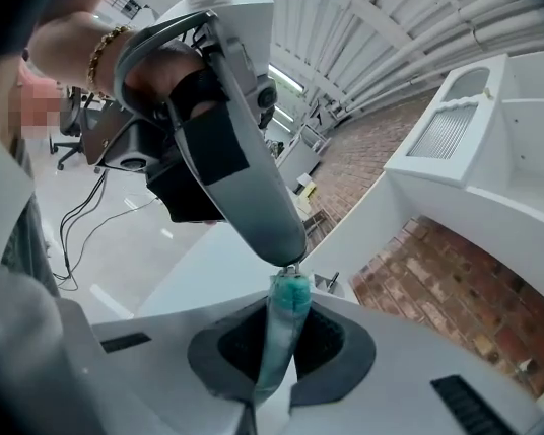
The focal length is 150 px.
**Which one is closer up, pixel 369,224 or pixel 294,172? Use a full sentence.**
Out of pixel 369,224 and pixel 294,172, closest to the camera is pixel 369,224.

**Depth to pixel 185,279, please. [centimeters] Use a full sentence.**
The z-distance from the camera to pixel 185,279 is 29.9 cm.

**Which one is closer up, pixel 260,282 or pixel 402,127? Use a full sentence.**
Depth-wise, of pixel 260,282 and pixel 402,127, the nearer is pixel 260,282.

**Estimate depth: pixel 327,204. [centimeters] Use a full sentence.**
The camera sees pixel 327,204 at a depth of 142.4 cm.

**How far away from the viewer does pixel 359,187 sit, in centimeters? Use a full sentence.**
By my estimate, pixel 359,187 is 108.2 cm from the camera.

